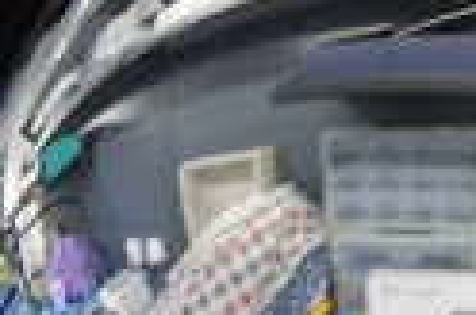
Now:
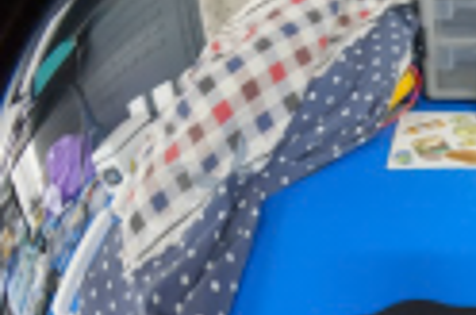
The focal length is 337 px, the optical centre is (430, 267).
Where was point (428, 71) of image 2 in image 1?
[337, 297]
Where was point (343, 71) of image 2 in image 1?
[274, 307]
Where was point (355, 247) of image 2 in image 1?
out of view
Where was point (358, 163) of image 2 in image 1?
out of view
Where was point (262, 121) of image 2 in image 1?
out of view
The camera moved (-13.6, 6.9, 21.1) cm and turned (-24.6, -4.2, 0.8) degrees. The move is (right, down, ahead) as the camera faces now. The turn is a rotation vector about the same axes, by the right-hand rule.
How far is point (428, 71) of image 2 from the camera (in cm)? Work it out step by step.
Match in image 1: (337, 297)
Lens distortion: too large to triangulate
Depth ≈ 43.7 cm
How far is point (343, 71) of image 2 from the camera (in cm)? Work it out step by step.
Match in image 1: (274, 307)
Lens distortion: too large to triangulate
Depth ≈ 33.0 cm
